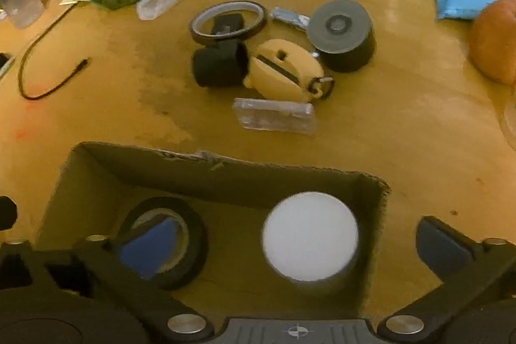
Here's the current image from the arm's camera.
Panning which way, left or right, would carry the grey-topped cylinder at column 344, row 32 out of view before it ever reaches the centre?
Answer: Left.
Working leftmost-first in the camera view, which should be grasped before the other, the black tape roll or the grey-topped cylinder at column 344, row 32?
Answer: The black tape roll.
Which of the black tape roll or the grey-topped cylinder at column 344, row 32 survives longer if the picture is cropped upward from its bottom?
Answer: The grey-topped cylinder.
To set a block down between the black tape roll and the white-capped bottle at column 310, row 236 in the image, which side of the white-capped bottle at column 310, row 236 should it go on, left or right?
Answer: Left.
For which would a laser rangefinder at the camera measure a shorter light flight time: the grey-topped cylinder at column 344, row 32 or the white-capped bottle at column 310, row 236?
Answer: The white-capped bottle.
